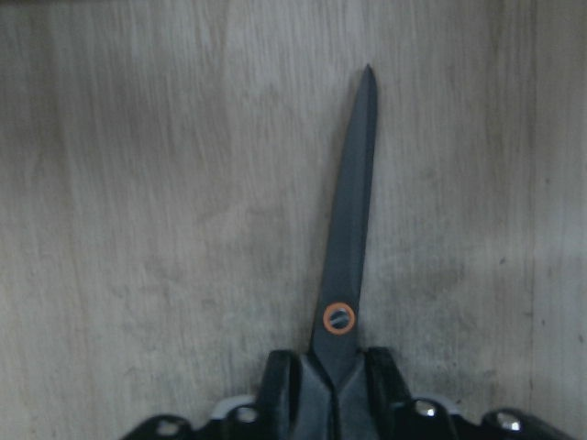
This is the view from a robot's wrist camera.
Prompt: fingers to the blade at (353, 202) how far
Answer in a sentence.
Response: The blade at (353, 202) sits 6.8 centimeters from the gripper's fingertips.

